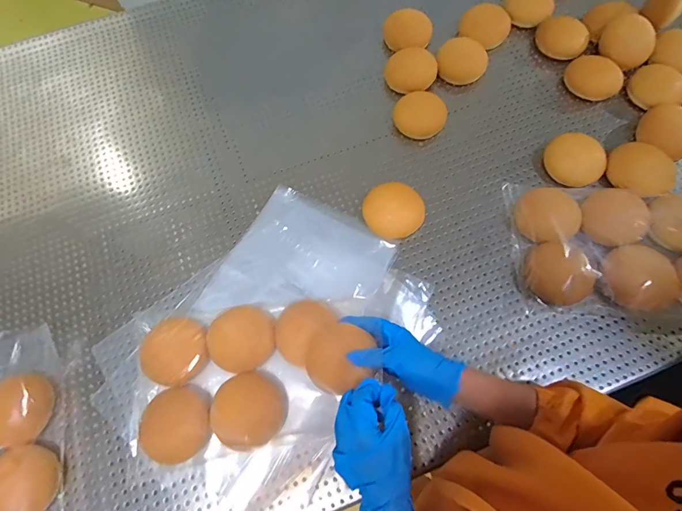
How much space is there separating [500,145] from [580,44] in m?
0.275

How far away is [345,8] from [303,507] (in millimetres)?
1054

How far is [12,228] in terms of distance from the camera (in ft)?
2.193

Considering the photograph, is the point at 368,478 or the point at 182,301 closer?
the point at 368,478

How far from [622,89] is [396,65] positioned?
1.386 feet

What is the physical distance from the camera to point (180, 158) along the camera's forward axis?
27.85 inches

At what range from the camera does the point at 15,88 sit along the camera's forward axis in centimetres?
78.1

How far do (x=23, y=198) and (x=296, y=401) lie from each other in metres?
0.620

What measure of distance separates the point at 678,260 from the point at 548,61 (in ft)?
1.454

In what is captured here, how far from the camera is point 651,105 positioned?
0.680m

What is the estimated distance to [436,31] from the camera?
97.0 cm

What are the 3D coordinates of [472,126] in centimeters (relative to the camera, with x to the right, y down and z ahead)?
(24.7, -24.2, 71.1)

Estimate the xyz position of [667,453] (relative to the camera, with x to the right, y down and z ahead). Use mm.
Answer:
(222, 135, 257)

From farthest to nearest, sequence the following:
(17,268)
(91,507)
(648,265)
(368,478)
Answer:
(17,268) > (648,265) > (91,507) > (368,478)

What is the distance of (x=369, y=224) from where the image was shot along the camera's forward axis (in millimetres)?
631

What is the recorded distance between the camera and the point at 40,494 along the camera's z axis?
50.8cm

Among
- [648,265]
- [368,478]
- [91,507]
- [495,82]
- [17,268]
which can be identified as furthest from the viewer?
[495,82]

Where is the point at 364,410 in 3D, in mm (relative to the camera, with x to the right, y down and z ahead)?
(25, 163, 398)

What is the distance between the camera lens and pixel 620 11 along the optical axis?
69.8 cm

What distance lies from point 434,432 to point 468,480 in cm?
17.6

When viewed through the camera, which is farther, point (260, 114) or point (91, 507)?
point (260, 114)

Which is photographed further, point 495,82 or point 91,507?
point 495,82

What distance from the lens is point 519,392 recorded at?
43.5cm
